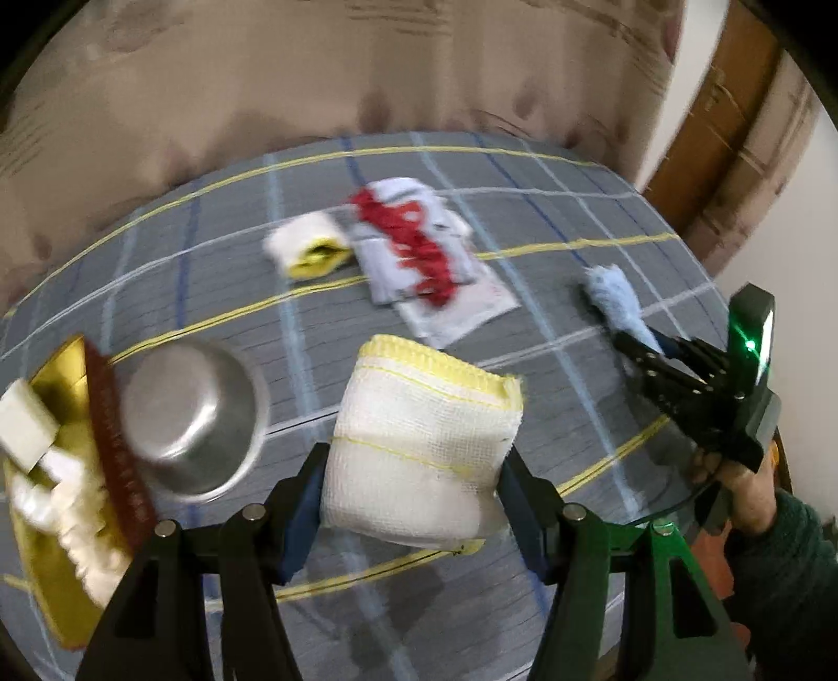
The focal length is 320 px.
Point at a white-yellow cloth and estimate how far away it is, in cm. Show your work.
Pixel: (426, 426)
Opposite edges: (336, 426), (501, 463)
Size in pixels = √((501 − 336)² + (463 − 426)²) = 169 px
Physical size ≈ 5.8 cm
Depth = focal length × physical size ÷ size in pixels = 320 × 5.8 ÷ 169 = 11.0 cm
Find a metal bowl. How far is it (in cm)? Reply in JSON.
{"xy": [193, 403], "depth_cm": 16.5}
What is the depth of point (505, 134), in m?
0.452
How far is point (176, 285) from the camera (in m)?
0.248
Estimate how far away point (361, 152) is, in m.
0.361
